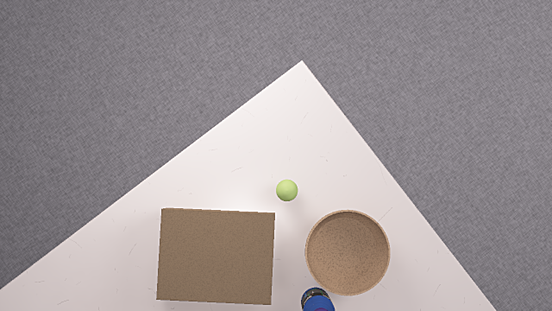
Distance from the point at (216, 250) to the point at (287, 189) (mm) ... 162
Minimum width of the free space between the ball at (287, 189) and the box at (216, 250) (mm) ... 26
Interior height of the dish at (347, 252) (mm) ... 49
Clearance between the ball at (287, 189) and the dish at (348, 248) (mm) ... 58
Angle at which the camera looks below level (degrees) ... 87
